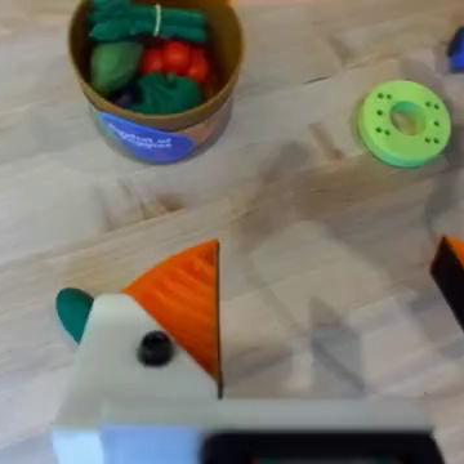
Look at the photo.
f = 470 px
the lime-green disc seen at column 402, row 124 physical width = 3.5 in
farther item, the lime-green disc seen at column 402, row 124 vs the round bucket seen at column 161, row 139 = the lime-green disc
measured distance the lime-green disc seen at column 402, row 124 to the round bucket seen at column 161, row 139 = 9.9 in
